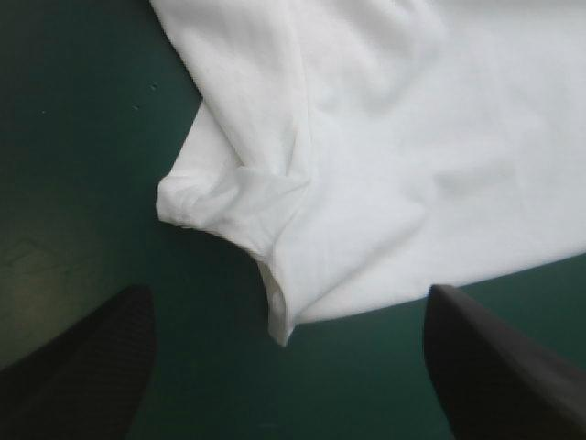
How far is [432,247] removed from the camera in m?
0.250

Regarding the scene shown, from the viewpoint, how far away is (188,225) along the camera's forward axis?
216mm

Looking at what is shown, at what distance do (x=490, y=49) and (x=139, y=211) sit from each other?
0.684 feet

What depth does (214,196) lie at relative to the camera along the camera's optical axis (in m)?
0.214

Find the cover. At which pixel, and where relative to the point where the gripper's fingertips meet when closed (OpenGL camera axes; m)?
(247, 206), offset (-0.020, 0.027, -0.084)

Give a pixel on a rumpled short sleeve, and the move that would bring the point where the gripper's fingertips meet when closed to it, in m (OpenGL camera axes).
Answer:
(230, 196), offset (-0.029, 0.032, -0.090)

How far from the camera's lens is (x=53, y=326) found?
0.227 metres

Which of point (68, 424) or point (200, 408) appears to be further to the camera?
point (200, 408)

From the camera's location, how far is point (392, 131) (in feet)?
0.808

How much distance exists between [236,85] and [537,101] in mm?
168

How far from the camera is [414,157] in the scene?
0.814 feet

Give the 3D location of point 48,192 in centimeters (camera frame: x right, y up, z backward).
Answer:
(-11.9, 0.3, -22.6)

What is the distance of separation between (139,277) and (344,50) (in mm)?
160

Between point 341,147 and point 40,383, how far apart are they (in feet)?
0.619

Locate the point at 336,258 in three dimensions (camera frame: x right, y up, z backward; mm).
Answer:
(23, -30, -218)

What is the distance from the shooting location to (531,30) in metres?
0.256

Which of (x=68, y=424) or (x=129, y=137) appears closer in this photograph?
(x=68, y=424)

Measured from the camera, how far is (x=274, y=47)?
22.1 centimetres
